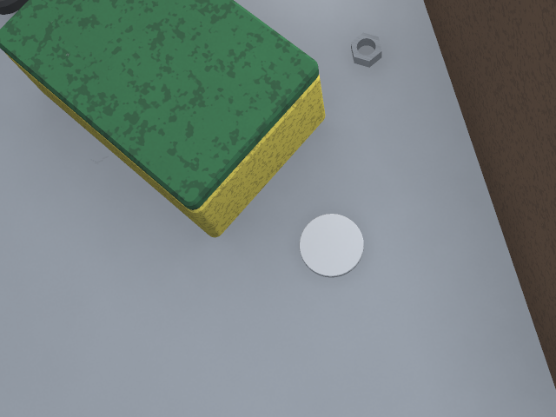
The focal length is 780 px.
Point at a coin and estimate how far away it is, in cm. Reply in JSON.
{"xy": [331, 245], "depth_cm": 25.0}
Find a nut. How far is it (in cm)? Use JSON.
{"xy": [364, 42], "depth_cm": 26.9}
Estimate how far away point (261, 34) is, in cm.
23.3
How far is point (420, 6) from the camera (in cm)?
27.3
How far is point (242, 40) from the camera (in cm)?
23.3
